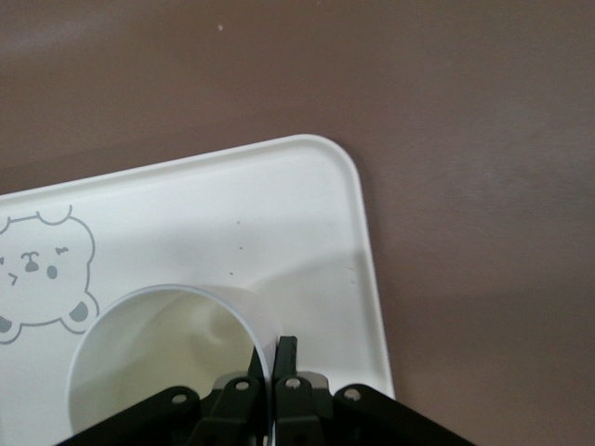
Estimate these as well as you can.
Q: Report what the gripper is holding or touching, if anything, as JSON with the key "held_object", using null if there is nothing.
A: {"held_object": "white cup"}
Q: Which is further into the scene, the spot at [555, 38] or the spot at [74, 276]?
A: The spot at [74, 276]
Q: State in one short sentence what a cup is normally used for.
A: A cup is normally used for holding drinks.
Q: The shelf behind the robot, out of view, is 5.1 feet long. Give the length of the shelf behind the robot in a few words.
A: 5.1 feet
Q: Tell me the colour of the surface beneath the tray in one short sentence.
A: The surface is brown.
